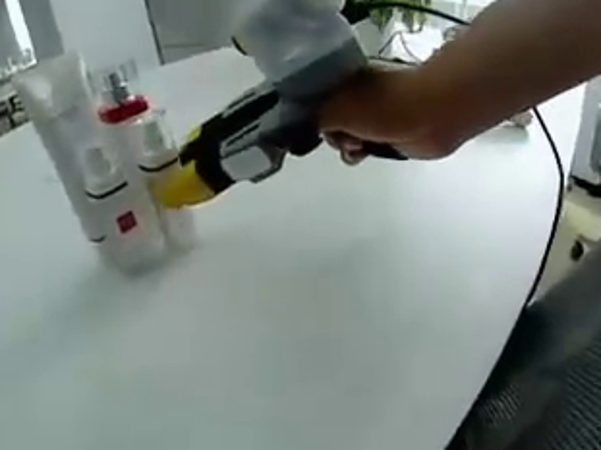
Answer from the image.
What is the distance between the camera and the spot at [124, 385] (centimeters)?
Roughly 22.5 centimeters

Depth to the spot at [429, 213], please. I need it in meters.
Roughly 0.371 meters

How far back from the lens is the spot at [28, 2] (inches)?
Roughly 83.8 inches

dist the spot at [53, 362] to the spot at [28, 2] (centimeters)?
Roughly 306.2 centimeters

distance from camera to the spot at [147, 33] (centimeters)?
Roughly 267.6 centimeters

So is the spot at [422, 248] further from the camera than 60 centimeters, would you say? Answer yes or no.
No

